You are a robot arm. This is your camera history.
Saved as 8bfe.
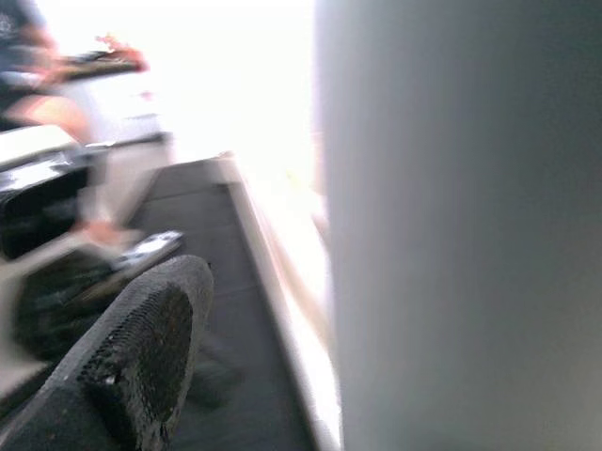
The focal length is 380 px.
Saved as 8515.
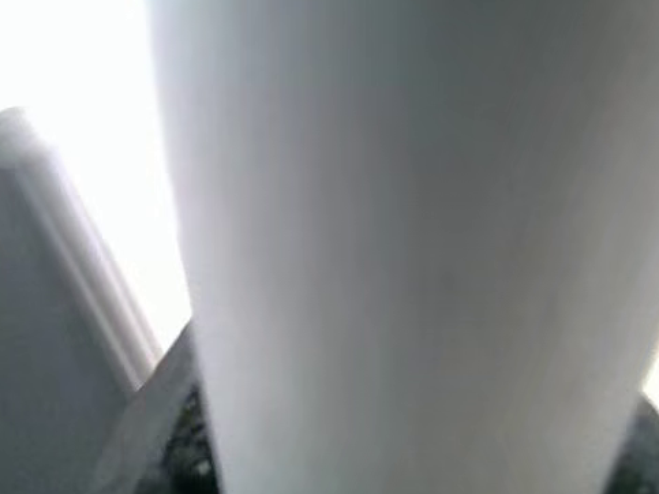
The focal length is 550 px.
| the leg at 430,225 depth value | 4.4 centimetres |
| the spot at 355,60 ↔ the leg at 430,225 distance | 1.4 centimetres |
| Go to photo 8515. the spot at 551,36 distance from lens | 3.7 centimetres |
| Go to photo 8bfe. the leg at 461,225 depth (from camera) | 9.0 centimetres |
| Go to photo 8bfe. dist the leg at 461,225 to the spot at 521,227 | 1.3 centimetres |
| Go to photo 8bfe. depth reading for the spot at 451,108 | 8.4 centimetres |
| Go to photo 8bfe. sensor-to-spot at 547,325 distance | 8.5 centimetres |
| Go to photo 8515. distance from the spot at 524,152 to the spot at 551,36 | 0.8 centimetres |
